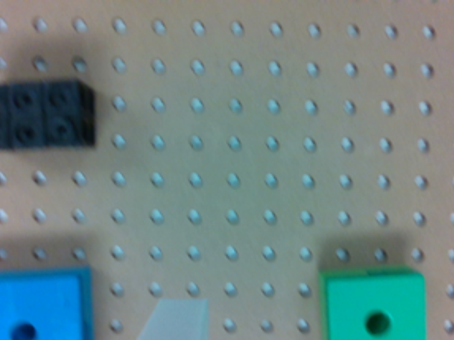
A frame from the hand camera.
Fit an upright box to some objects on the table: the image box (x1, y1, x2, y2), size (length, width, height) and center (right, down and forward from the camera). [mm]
- black toy brick: [43, 81, 95, 147]; [36, 22, 42]; [-93, -33, 299] mm

